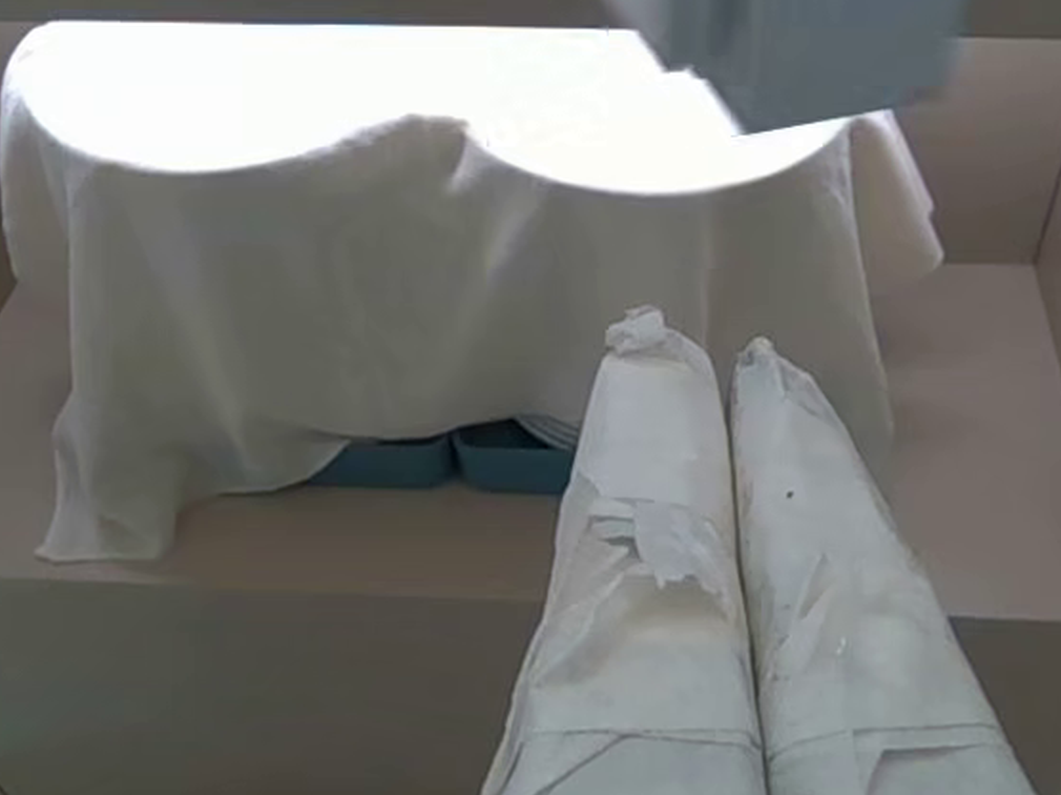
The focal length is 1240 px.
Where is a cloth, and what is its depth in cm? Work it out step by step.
Position in the image: (342, 216)
Edges: (59, 295), (927, 200)
Size in the image = sqrt((927 - 59)**2 + (295 - 200)**2) = 873 px
Actual size ~ 51.8 cm
Distance from the camera = focal length * actual size / size in the image = 1240 * 51.8 / 873 = 73.6 cm
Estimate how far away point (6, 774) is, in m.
1.004
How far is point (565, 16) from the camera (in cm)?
47.6
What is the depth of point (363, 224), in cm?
69.2
